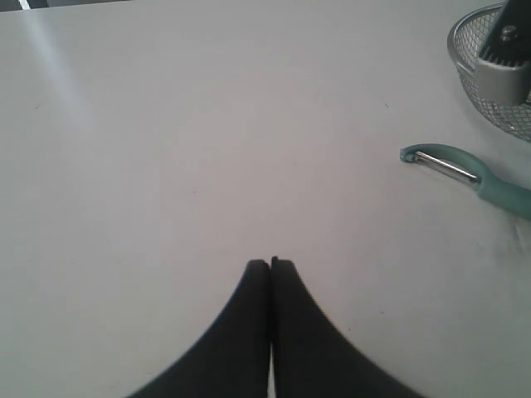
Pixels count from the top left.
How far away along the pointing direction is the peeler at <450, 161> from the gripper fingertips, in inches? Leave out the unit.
8.5
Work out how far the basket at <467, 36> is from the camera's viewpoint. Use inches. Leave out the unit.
16.2
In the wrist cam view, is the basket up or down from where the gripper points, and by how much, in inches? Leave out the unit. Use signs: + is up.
2.4
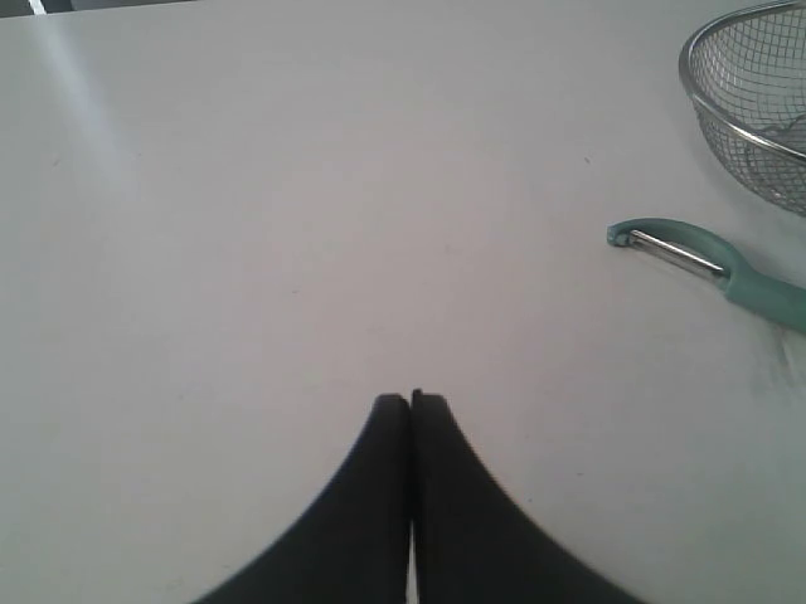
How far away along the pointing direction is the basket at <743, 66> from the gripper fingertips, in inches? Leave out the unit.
13.7
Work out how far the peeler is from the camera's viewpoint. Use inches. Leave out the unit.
13.1
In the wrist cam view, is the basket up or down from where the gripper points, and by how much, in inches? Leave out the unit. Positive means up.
2.2
